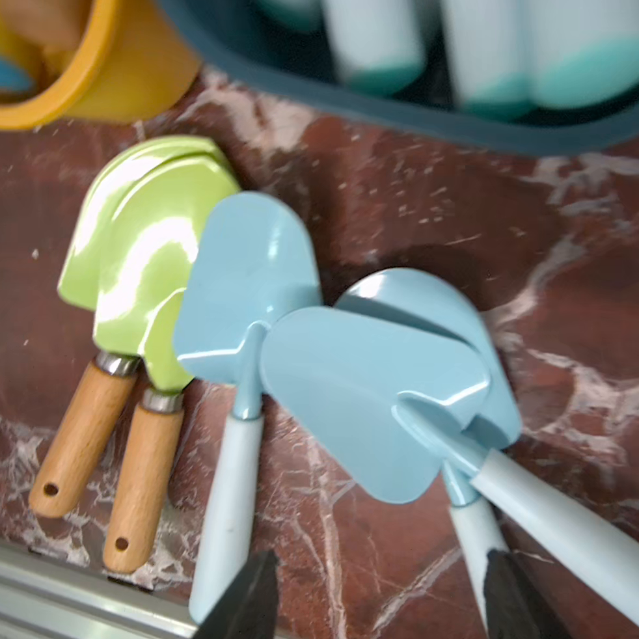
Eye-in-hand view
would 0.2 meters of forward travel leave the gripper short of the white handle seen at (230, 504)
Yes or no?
No.
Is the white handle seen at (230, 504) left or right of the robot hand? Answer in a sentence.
Measured against the claw, the white handle seen at (230, 504) lies left.
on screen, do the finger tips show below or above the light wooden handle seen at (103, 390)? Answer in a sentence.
The finger tips appear below the light wooden handle seen at (103, 390) in the 2D image.
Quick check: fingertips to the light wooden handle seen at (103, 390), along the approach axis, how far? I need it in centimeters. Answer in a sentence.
Only counting the approach direction, the light wooden handle seen at (103, 390) is forward of the fingertip plane by 11.3 centimeters.
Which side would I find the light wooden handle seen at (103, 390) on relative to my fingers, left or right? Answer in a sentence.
Aligning the TCP with the light wooden handle seen at (103, 390) requires a shift to the left.
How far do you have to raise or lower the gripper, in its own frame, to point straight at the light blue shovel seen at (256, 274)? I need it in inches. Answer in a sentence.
For the arm to point straight at the light blue shovel seen at (256, 274), its up/down shift in the gripper frame is 0.8 inches up.
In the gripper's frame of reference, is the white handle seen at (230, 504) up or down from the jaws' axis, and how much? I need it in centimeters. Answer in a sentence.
The TCP, moving up or down in the gripper frame to center on the white handle seen at (230, 504), needs to go 8.1 centimeters down.
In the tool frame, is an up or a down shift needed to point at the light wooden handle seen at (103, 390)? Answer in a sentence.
For pointing at the light wooden handle seen at (103, 390), the required vertical shift in the end effector's frame is down.
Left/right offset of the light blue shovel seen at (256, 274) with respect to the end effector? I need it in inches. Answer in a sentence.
The left/right displacement of the light blue shovel seen at (256, 274) relative to the tool tip is 2.1 inches left.
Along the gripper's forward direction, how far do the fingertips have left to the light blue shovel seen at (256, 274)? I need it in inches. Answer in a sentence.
In the pointing direction, the distance still to close between the jaws and the light blue shovel seen at (256, 274) is 4.3 inches.
